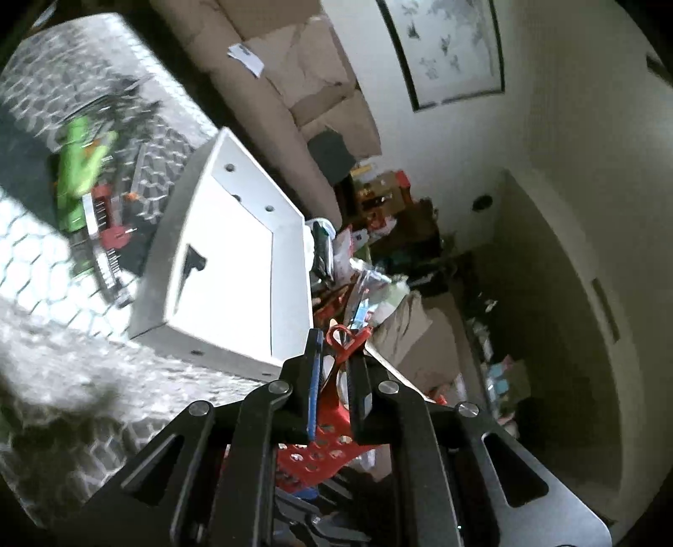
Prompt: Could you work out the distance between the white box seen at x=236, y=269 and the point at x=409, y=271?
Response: 113.8 inches

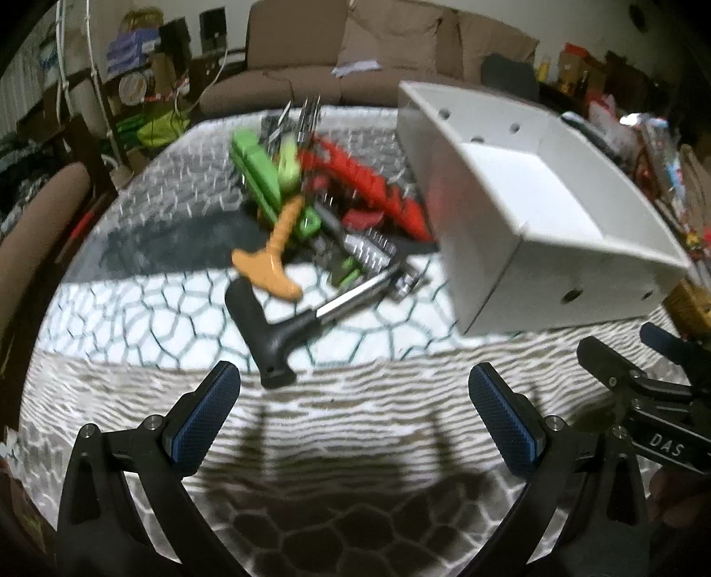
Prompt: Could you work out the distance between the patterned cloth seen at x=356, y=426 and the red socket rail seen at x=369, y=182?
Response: 7.5 inches

